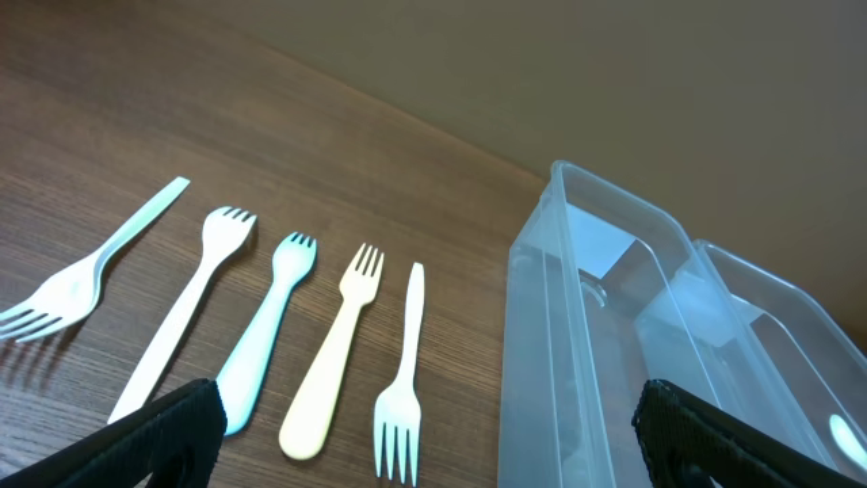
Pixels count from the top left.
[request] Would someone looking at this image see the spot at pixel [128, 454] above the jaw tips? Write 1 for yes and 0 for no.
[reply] 0
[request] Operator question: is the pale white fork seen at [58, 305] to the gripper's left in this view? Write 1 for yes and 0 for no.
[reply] 1
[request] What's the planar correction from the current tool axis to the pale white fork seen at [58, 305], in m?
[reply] 0.184 metres to the left, 0.049 metres down
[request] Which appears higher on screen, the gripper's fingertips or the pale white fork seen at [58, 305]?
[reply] the pale white fork seen at [58, 305]
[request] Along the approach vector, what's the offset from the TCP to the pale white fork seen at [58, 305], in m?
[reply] 0.107 metres
